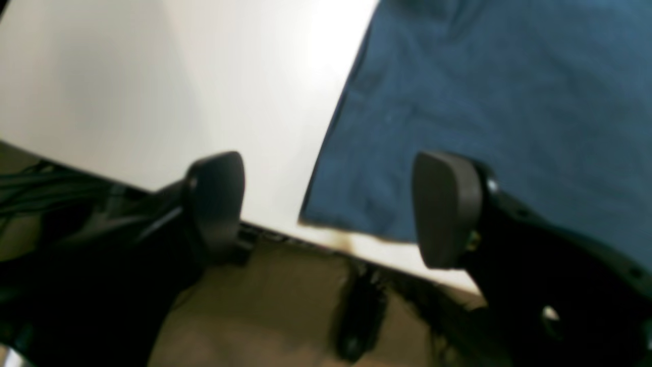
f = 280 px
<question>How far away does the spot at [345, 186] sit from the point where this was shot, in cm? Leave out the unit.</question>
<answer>18.3</answer>
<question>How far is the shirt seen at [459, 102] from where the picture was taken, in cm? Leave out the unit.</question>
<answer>19.3</answer>
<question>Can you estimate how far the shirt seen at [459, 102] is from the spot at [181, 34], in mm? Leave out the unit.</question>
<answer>186</answer>
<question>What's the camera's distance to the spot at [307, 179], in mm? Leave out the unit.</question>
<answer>180</answer>
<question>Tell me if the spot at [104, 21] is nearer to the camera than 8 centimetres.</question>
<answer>nope</answer>
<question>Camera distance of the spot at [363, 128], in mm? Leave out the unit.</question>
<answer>184</answer>
